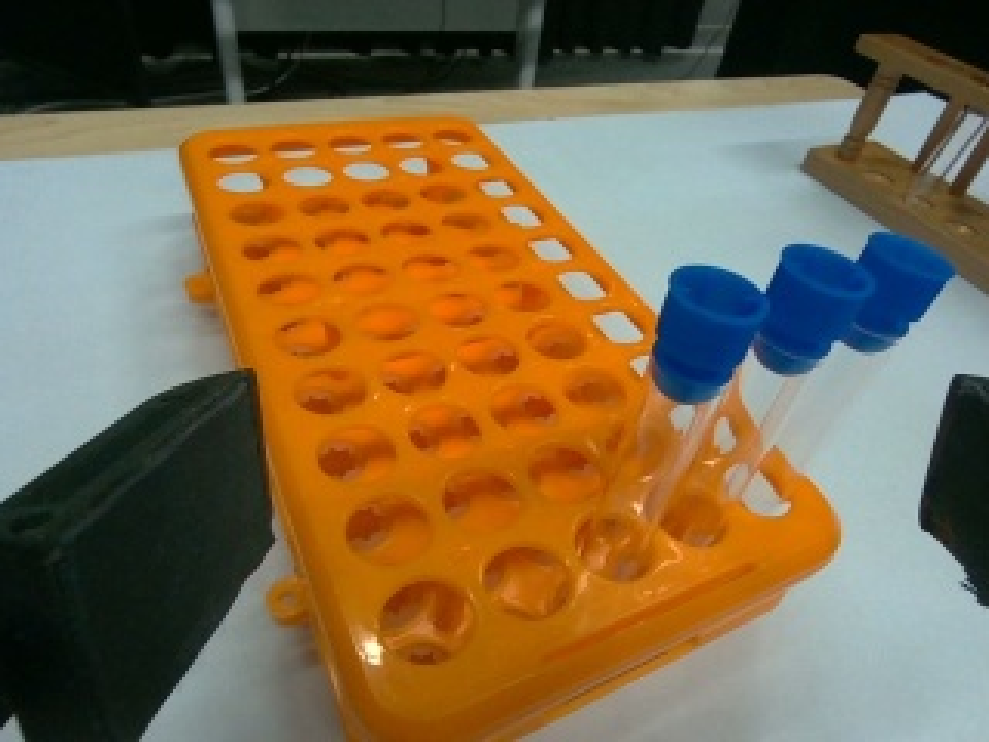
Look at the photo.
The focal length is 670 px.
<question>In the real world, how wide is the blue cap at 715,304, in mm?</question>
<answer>15 mm</answer>
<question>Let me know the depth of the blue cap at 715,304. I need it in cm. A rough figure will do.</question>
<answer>11 cm</answer>
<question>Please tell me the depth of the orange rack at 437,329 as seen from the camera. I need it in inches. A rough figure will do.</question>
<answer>8 in</answer>
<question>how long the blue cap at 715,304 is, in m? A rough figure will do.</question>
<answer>0.02 m</answer>
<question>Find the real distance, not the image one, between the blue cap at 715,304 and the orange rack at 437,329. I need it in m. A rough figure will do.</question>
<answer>0.11 m</answer>
